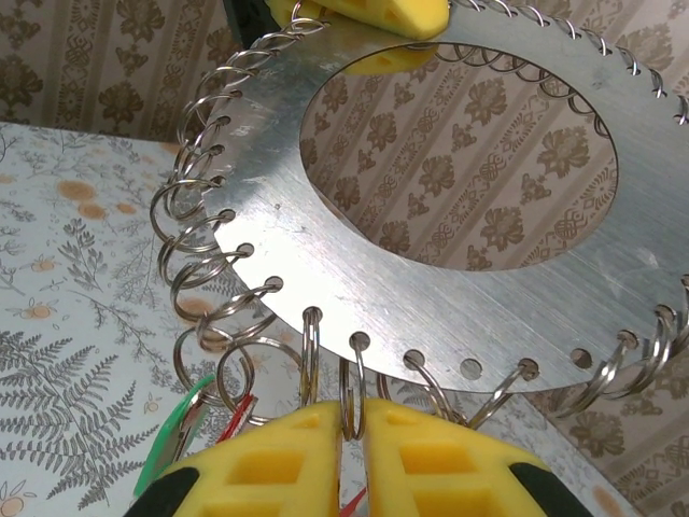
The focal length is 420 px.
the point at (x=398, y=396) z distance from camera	0.472 m
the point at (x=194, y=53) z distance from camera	0.696 m
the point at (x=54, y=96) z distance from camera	0.608 m
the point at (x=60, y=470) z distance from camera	0.267 m
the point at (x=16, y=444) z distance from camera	0.267 m
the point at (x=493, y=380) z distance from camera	0.084 m
